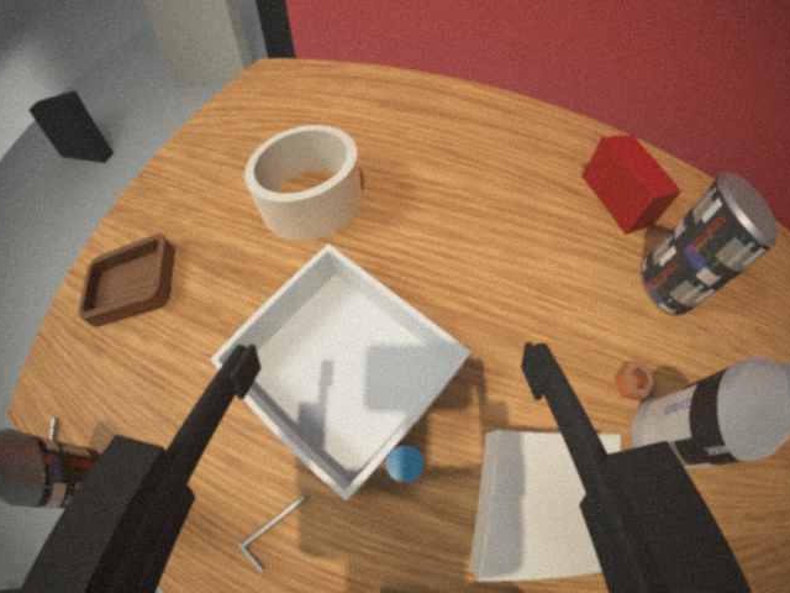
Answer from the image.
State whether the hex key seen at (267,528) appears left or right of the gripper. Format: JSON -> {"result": "left"}
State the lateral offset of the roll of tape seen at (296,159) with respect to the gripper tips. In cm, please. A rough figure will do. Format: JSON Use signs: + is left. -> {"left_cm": 10}
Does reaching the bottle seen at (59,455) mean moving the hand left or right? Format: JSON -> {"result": "left"}
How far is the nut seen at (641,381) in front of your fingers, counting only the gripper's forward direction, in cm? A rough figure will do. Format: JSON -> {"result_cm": 8}
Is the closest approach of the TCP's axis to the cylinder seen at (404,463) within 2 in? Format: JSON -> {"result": false}
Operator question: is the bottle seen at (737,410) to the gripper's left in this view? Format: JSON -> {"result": false}
